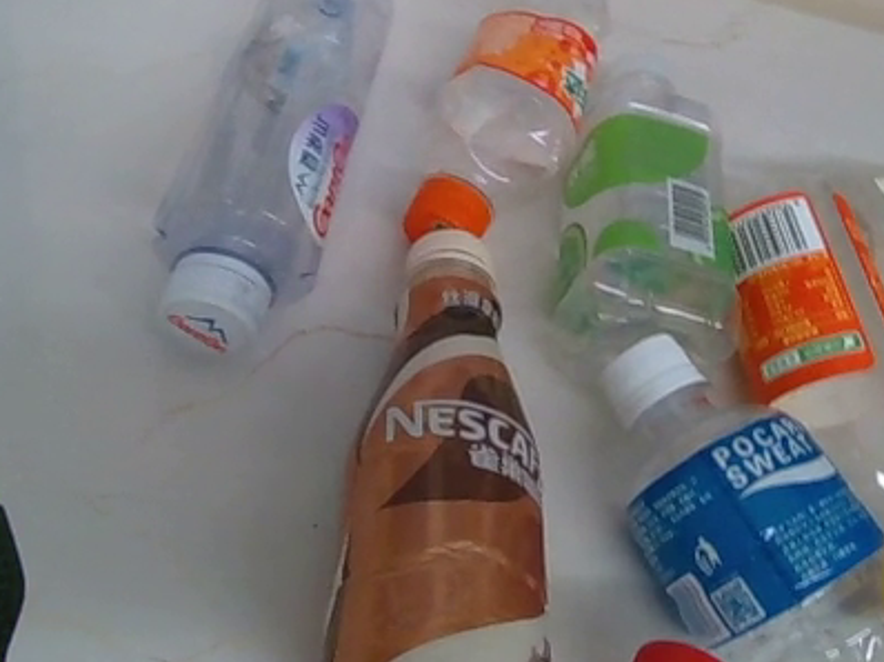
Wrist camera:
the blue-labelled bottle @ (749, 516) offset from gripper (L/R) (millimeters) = right by 86
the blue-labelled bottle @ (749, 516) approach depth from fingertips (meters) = 0.114
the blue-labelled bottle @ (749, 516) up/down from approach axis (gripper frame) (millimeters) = down by 107
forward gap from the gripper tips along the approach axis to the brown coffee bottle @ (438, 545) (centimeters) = 8.6
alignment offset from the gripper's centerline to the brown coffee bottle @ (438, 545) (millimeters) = left by 1, down by 89
